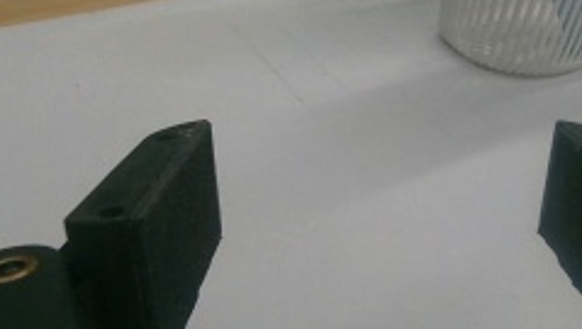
* **the spot at pixel (476, 81) range from camera (millimeters):** 341
* **farther from camera (the spot at pixel (412, 84) vs the spot at pixel (461, 269)):** spot at pixel (412, 84)
* **range to the spot at pixel (366, 313) (millimeters):** 212
